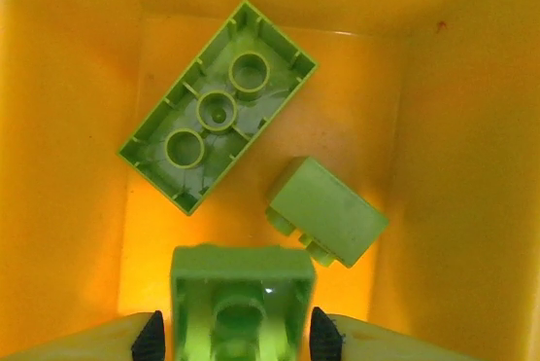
* **width of the lime green studded plastic brick near [223, 101] (millimeters):** 30
* **the lime green studded plastic brick near [223, 101] real-world length (millimeters):** 62
* **viewer distance to the yellow bin (millimeters):** 120
* **depth reading for the lime green studded plastic brick near [223, 101] (millimeters):** 122
